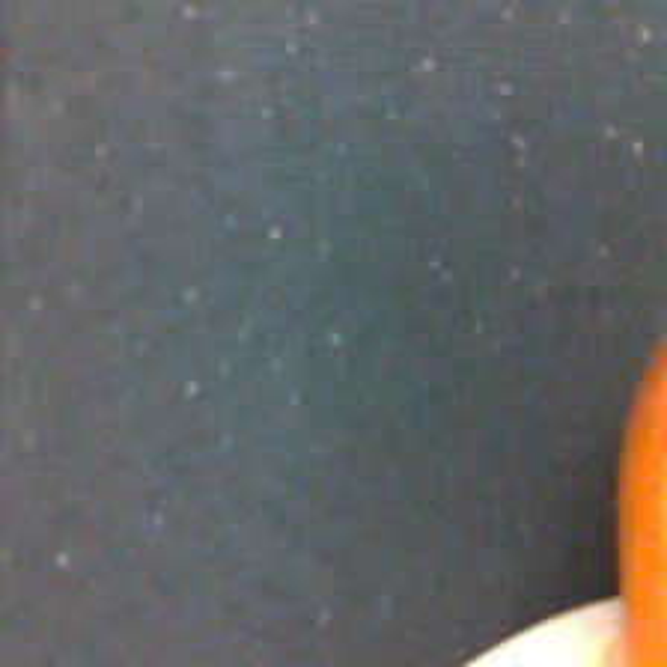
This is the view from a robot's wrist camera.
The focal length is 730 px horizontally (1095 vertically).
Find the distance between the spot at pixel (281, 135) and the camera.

0.083 m

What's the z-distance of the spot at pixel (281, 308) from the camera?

0.083 m

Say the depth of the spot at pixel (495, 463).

0.083 m

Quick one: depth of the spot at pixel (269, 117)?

0.083 m

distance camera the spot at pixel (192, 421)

0.083 m

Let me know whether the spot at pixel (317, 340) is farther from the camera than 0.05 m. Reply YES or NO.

YES

